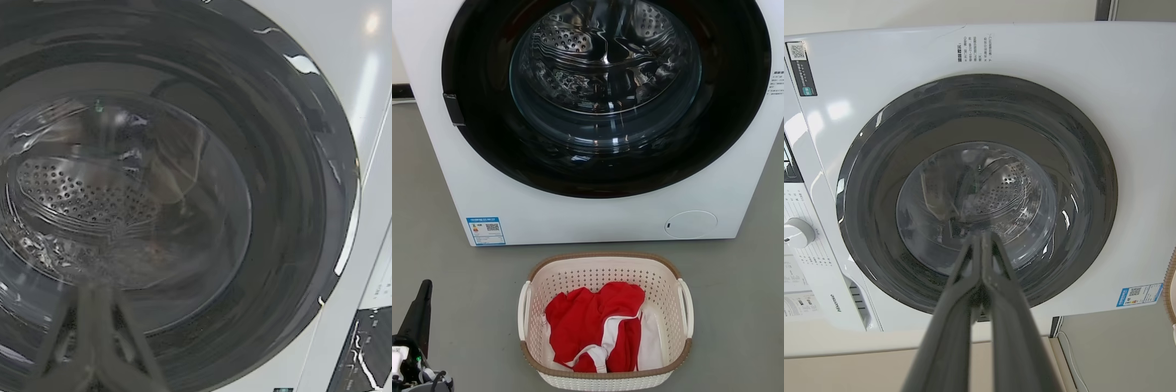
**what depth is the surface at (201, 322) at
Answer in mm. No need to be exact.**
576

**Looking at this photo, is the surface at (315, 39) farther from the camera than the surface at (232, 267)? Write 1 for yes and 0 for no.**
0

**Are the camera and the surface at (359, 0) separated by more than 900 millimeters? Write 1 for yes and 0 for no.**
0

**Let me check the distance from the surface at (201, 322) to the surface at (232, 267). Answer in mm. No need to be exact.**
78

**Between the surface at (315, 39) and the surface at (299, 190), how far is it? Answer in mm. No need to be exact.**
133

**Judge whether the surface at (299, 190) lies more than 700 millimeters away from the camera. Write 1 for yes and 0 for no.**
0

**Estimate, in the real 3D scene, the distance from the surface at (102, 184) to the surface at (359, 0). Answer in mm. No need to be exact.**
281

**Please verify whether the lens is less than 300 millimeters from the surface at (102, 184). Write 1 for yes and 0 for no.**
0

